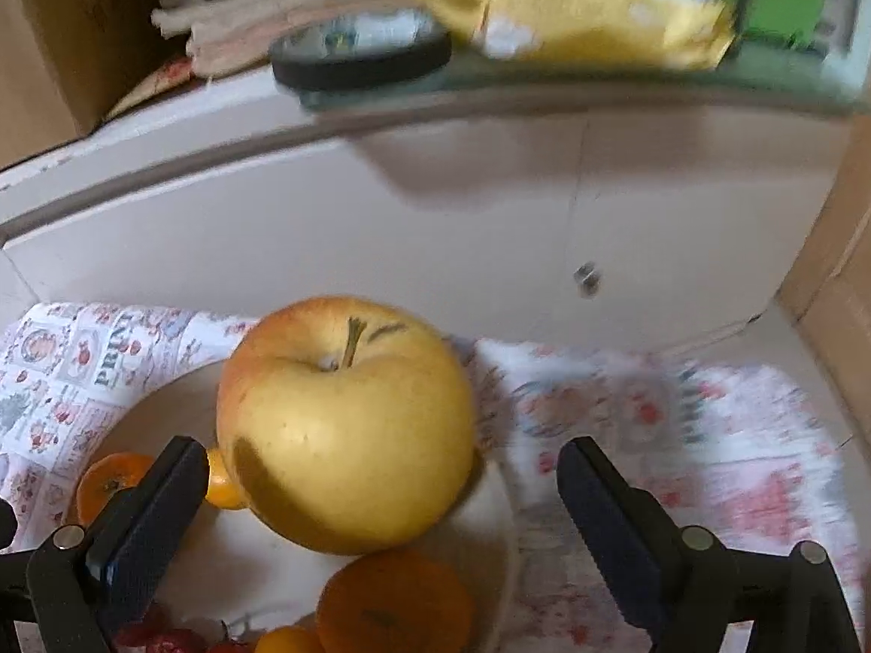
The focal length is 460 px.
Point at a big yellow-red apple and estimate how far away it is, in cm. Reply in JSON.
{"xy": [344, 402], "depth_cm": 12.9}
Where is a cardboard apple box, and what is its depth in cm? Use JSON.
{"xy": [55, 36], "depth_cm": 18.6}
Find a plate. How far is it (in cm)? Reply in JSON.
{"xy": [235, 569], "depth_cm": 16.8}
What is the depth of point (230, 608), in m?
0.156
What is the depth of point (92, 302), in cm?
30.7
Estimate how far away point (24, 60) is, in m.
0.181
